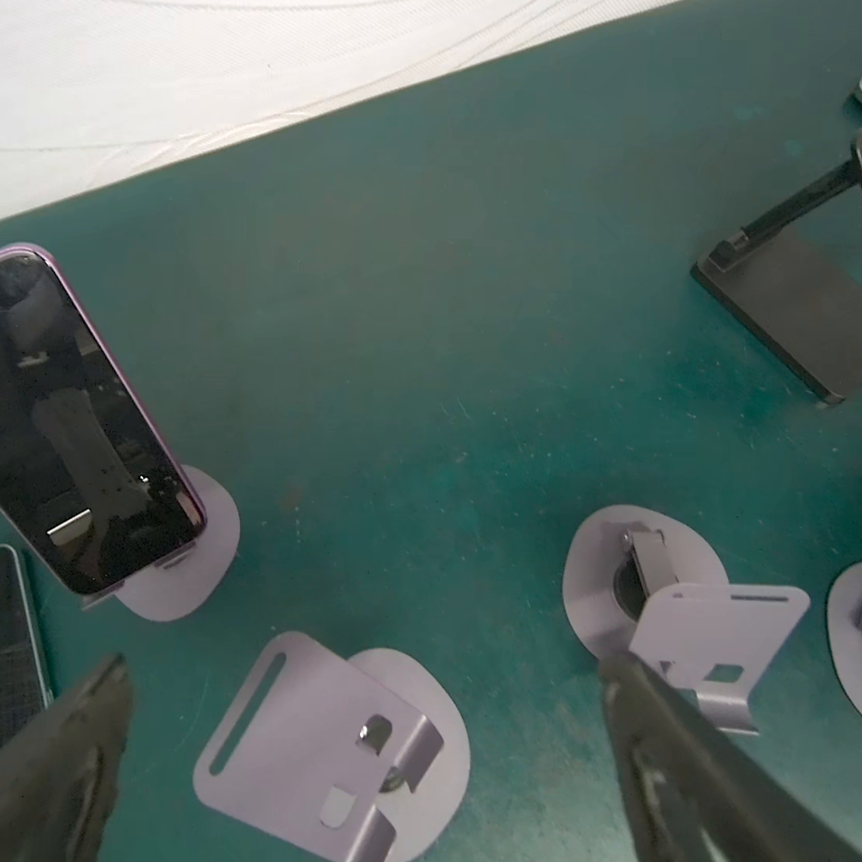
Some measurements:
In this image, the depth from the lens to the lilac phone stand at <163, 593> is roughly 310 mm.
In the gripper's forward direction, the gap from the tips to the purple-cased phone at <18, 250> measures 139 mm.
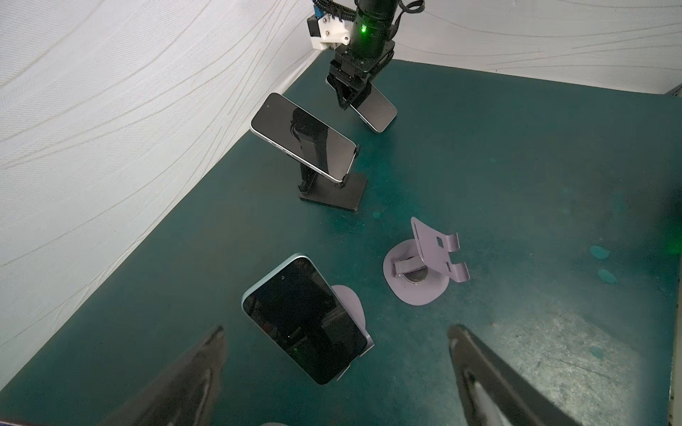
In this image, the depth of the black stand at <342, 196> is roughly 415 mm.
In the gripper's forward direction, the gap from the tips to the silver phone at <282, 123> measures 284 mm.
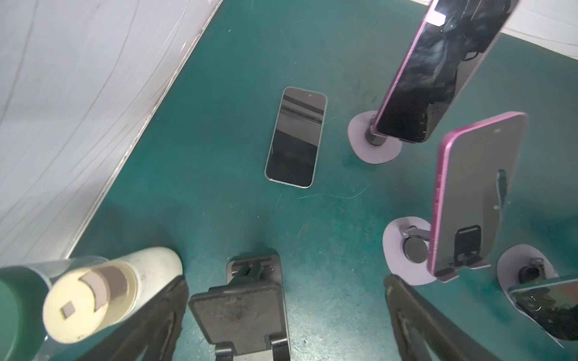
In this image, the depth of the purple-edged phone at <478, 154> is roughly 157 mm.
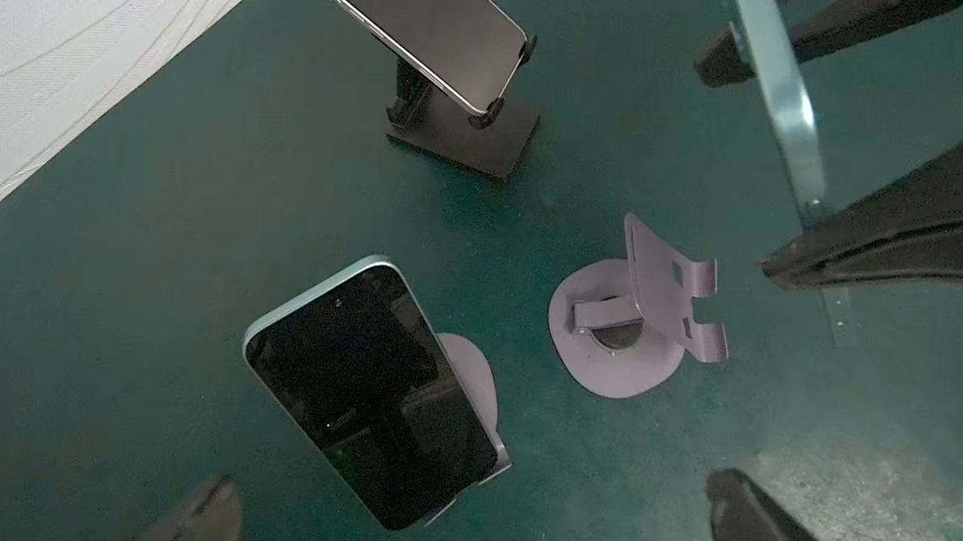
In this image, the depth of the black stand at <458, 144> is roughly 415 mm.
